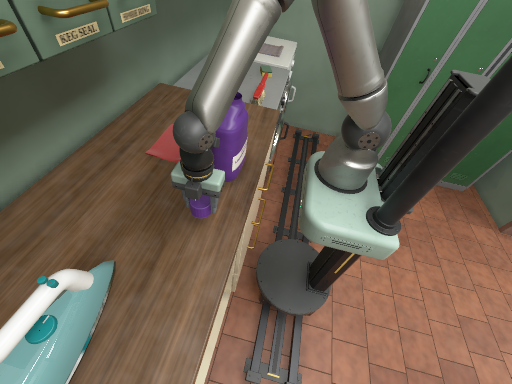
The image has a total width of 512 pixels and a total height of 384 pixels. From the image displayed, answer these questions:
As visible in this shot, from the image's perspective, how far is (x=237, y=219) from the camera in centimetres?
65.8

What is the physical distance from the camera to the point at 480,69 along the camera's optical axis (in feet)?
5.093

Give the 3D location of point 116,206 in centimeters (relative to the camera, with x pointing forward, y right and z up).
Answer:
(63.8, -38.5, -4.0)

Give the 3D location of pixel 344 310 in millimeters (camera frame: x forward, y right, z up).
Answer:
(1399, 536, -717)

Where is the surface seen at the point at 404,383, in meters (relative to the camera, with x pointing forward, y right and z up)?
(1.197, 0.769, -0.992)

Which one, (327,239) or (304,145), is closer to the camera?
(327,239)

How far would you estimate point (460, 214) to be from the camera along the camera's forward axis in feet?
6.764

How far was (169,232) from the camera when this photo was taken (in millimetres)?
605

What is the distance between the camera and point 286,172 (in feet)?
7.041

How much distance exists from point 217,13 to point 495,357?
9.057 ft

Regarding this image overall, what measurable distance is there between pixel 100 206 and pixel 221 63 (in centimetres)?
51.7

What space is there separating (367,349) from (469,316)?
767mm

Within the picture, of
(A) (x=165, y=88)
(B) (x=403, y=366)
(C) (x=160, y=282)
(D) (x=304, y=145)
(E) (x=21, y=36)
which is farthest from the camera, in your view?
(D) (x=304, y=145)

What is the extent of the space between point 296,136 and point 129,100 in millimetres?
1809

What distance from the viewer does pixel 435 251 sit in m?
1.765

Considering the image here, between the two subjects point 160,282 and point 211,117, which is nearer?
point 211,117

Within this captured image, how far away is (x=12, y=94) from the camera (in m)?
0.560

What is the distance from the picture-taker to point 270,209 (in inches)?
72.36

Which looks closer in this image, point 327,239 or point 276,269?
point 327,239

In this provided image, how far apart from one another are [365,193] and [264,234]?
1087 millimetres

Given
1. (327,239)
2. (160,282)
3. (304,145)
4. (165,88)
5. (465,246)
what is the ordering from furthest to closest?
(304,145) > (465,246) > (165,88) > (327,239) > (160,282)

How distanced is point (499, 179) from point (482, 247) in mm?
741

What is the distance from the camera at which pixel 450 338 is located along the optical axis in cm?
136.8
